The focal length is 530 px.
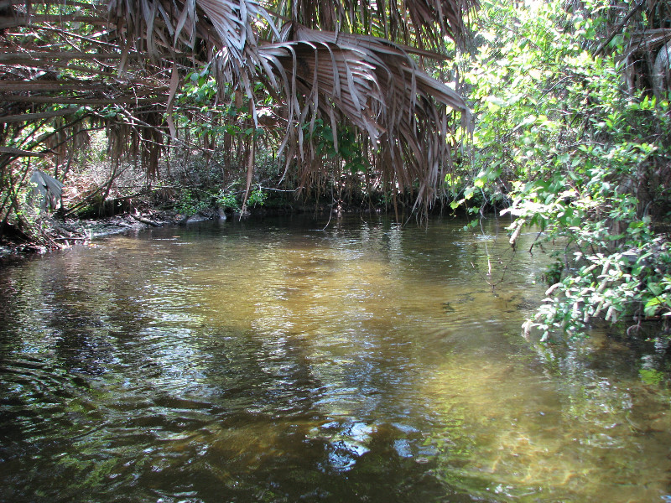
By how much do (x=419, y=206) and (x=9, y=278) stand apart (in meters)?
8.64

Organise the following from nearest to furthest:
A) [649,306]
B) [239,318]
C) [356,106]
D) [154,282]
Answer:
[356,106] < [649,306] < [239,318] < [154,282]

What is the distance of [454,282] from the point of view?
29.8ft

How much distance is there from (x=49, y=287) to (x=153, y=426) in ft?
19.3

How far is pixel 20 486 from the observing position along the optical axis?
3115 mm

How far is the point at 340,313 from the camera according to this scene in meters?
7.13

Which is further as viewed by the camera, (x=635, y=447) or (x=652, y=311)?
(x=652, y=311)

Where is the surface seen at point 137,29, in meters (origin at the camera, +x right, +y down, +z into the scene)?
(-1.03, -1.16, 2.75)

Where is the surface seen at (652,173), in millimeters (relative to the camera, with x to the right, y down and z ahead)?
(3288, -804, 5441)

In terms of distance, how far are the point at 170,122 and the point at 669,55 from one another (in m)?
5.27

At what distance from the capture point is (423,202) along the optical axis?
3322mm

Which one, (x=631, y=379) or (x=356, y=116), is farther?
(x=631, y=379)

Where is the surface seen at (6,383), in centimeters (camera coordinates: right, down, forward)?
(-292, 117, 466)

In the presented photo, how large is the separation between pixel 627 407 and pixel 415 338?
2.38 metres

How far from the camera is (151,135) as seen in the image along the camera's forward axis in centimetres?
618

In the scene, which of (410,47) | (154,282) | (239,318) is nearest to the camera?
(410,47)

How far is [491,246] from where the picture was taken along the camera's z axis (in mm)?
13258

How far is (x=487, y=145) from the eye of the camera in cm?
529

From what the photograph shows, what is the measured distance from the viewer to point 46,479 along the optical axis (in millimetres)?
3207

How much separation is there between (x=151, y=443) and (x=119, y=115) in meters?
3.51

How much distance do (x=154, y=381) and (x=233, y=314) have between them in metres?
2.36

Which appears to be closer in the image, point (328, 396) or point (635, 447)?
point (635, 447)

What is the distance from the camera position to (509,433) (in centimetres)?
378
